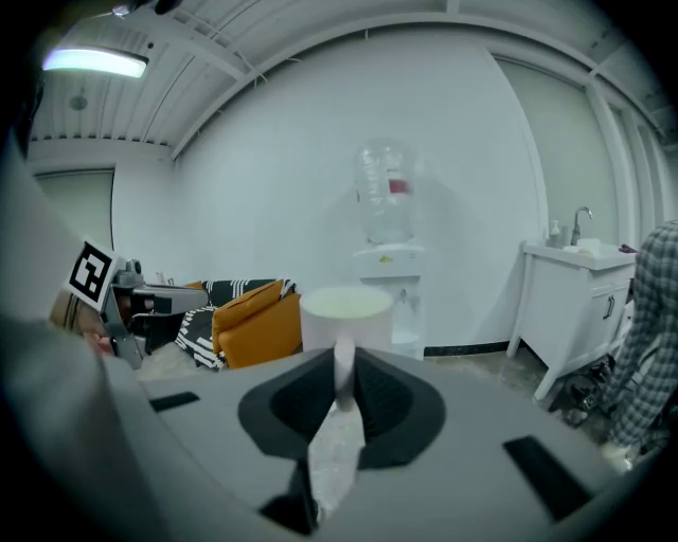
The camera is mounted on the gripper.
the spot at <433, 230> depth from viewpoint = 0.85m
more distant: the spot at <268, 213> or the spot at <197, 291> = the spot at <268, 213>
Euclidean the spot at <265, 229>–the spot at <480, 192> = 1.55m
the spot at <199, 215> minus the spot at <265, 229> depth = 0.33m
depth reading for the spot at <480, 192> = 0.70m
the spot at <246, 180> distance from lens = 1.22m
